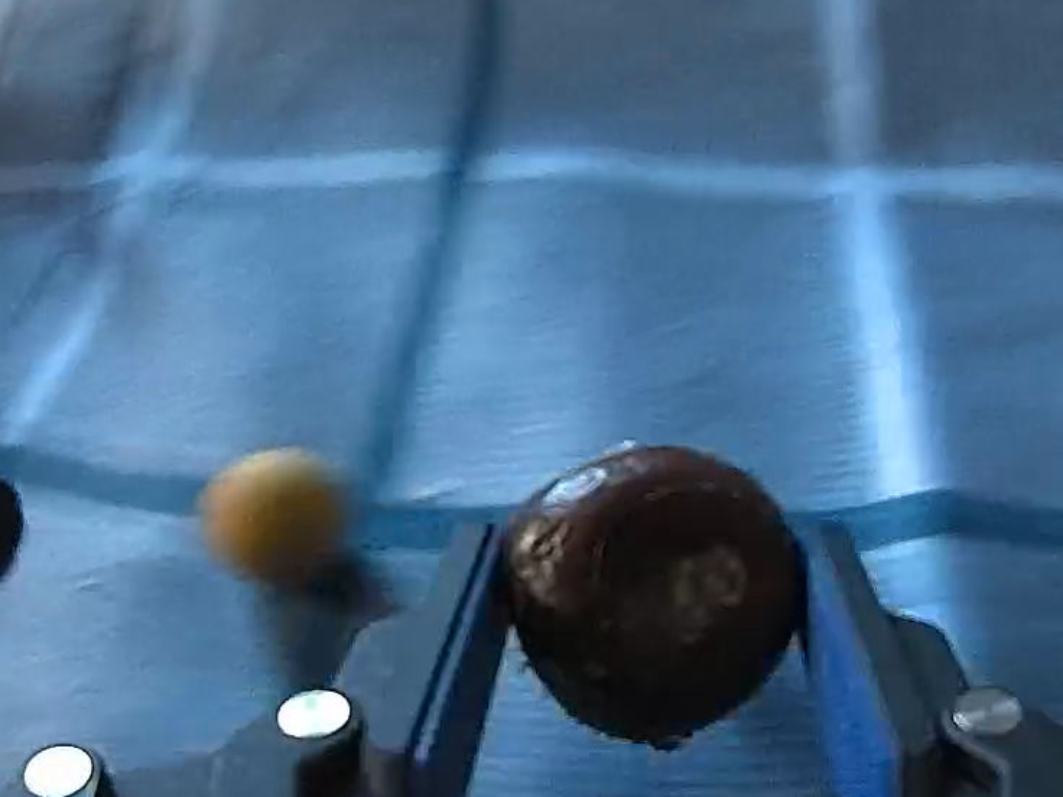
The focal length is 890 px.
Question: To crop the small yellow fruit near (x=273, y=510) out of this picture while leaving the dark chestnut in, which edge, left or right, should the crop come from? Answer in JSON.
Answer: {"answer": "left"}

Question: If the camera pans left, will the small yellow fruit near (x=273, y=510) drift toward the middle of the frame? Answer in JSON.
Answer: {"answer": "yes"}

